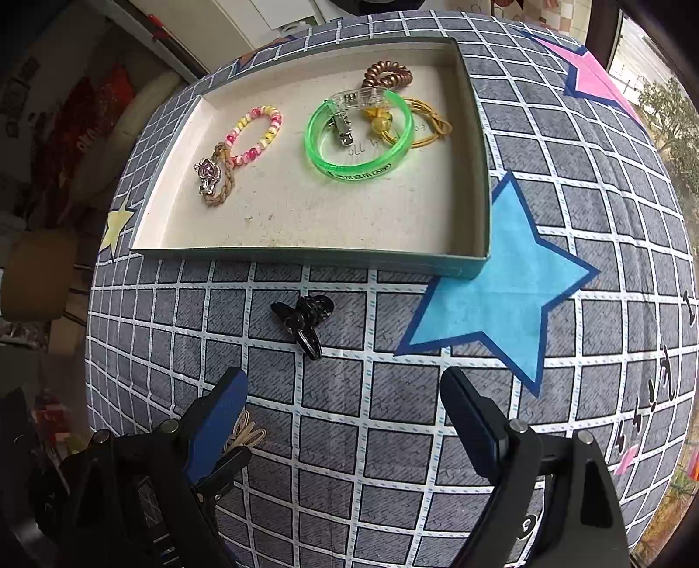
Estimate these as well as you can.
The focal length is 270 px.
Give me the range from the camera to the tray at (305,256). 5.6 inches.
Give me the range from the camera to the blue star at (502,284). 5.1 inches.
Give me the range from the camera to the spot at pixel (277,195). 7.2 inches.
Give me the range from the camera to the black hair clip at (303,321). 5.8 inches.
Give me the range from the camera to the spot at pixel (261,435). 6.3 inches.
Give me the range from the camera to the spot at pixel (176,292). 8.2 inches.
